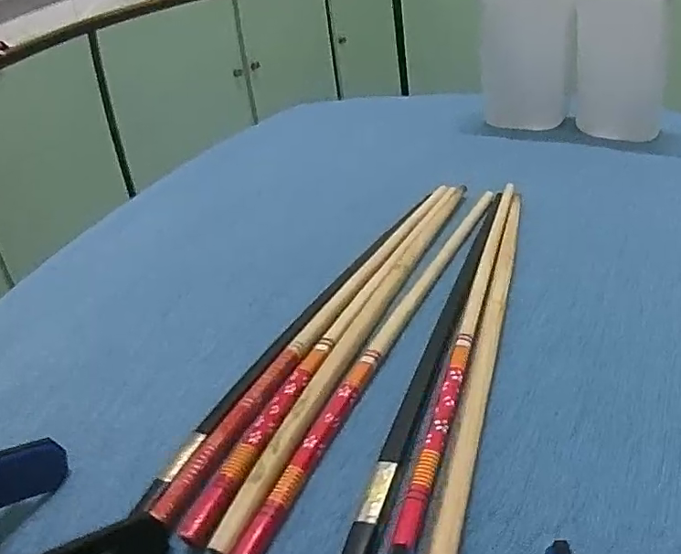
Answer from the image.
Comparing pixel (384, 181) and pixel (494, 202), the more distant object is pixel (384, 181).
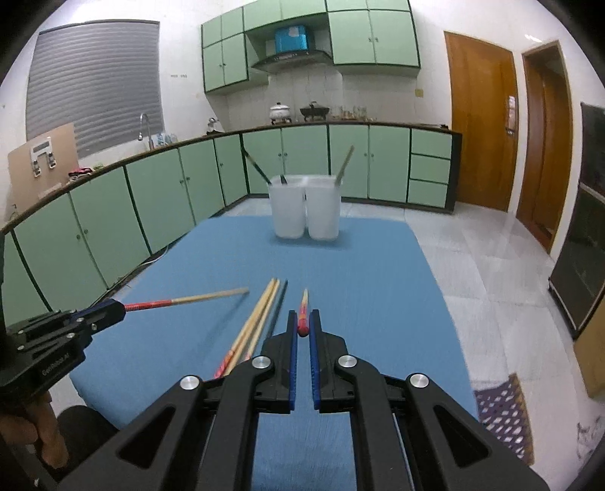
Comparing pixel (400, 168) and pixel (417, 378), the more distant object is pixel (400, 168).
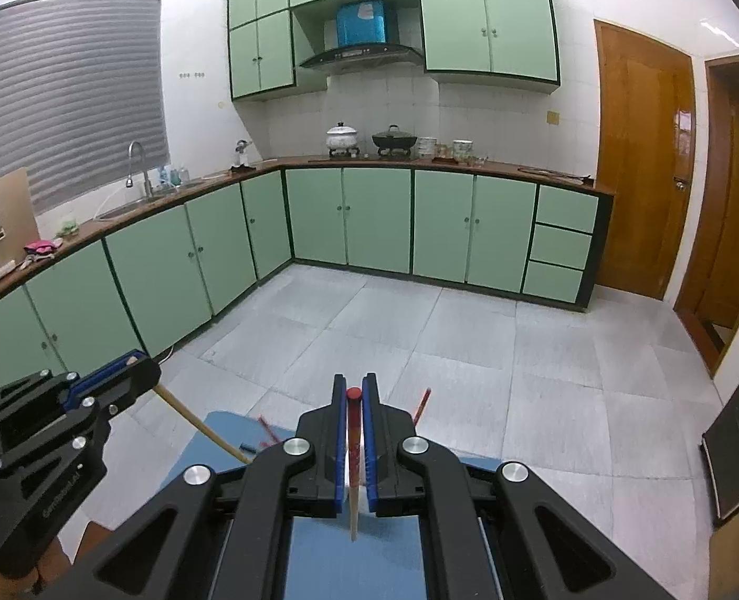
Comparing pixel (136, 89) and pixel (301, 535), the more distant object is pixel (136, 89).
